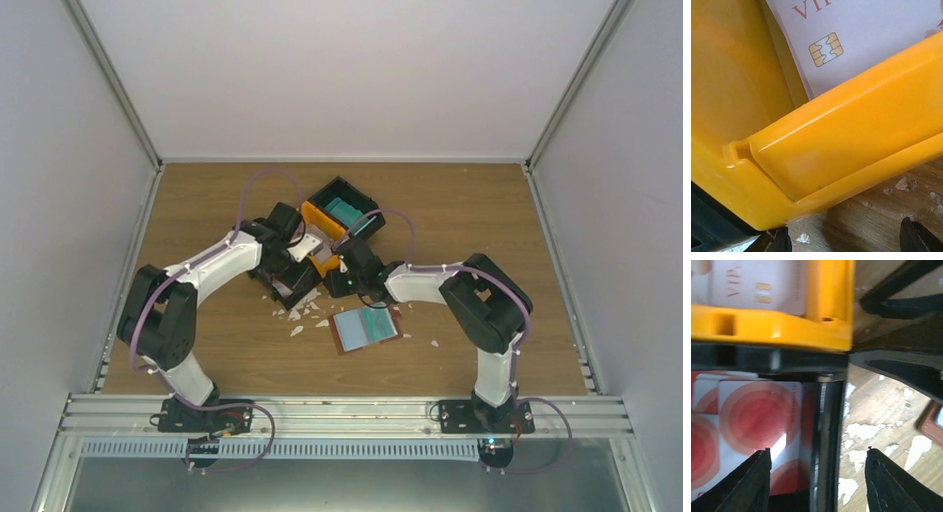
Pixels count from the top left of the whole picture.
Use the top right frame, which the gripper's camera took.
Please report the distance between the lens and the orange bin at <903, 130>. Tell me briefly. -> Maybe 6.7 centimeters.
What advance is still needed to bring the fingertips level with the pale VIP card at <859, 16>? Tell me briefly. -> 3.7 centimeters in the pointing direction.
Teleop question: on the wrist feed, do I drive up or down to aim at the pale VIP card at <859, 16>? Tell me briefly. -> Up, in the camera frame.
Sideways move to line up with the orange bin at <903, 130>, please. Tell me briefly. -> About 1.3 centimeters to the right, I think.
